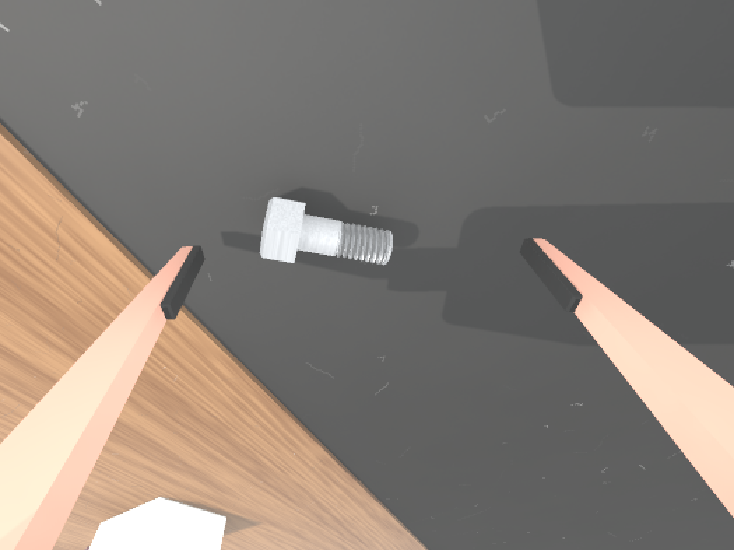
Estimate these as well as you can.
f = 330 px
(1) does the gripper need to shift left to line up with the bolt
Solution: yes
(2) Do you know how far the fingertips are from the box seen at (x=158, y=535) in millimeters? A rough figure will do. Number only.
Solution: 249
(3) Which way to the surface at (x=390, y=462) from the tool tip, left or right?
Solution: right
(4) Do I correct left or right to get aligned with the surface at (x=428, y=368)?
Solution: right
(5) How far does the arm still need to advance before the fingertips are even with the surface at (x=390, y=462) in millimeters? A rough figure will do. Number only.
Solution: 11
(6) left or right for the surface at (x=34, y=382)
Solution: left
